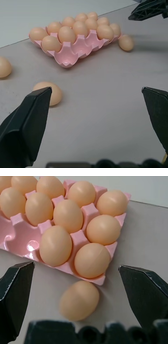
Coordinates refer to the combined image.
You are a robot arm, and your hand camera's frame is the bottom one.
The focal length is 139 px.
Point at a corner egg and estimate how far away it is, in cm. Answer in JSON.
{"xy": [79, 300], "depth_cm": 14.7}
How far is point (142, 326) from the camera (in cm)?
7.4
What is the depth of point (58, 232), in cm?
15.9
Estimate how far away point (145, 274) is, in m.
0.071
